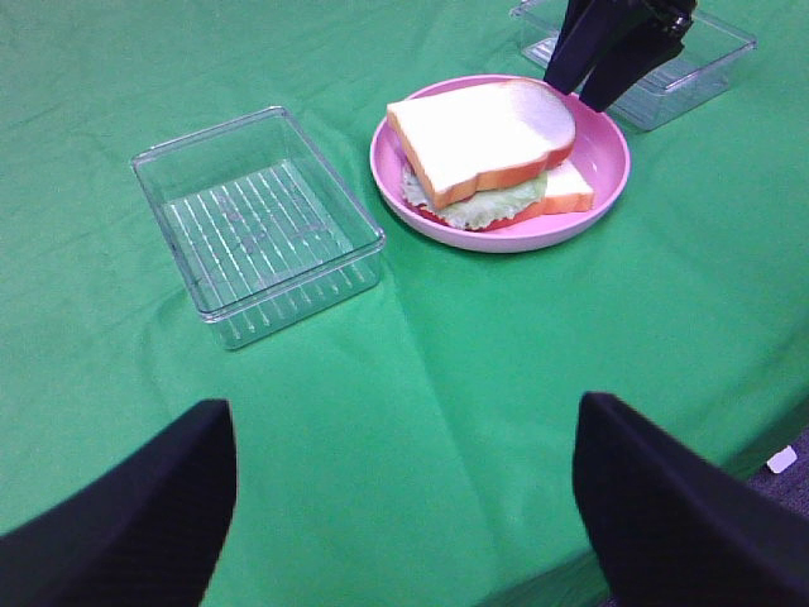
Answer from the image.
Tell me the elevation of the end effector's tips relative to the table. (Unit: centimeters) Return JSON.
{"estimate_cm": 24}

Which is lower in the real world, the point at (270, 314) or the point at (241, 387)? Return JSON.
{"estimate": "point at (241, 387)"}

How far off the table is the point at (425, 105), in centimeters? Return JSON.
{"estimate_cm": 5}

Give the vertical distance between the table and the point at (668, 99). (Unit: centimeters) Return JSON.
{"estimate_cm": 3}

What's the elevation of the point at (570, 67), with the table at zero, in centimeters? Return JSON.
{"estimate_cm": 12}

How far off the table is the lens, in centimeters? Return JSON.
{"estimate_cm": 36}

